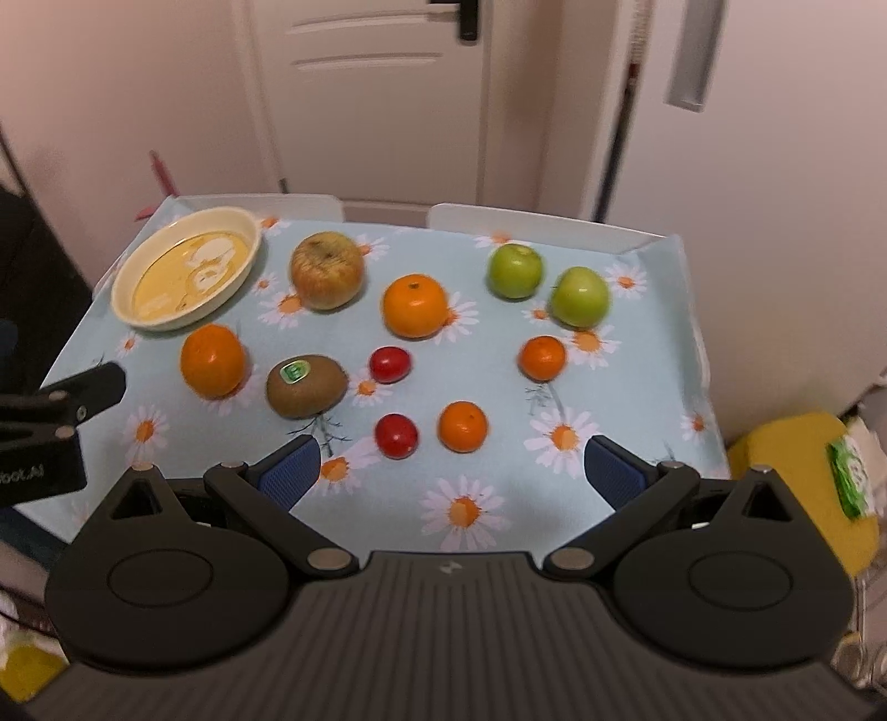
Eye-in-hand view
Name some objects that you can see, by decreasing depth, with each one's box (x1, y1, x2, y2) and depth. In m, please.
white door: [253, 0, 484, 224], 1.159 m
yellow plate: [111, 207, 262, 331], 0.419 m
green apple: [487, 243, 544, 299], 0.366 m
green apple: [549, 267, 610, 328], 0.345 m
red yellow apple: [290, 231, 365, 311], 0.344 m
orange fruit: [381, 274, 449, 339], 0.339 m
red cherry tomato: [369, 346, 412, 384], 0.319 m
orange fruit: [518, 336, 567, 382], 0.318 m
orange fruit: [180, 324, 246, 400], 0.295 m
brown kiwi: [266, 355, 348, 419], 0.291 m
orange fruit: [438, 400, 488, 453], 0.281 m
red cherry tomato: [374, 414, 419, 460], 0.280 m

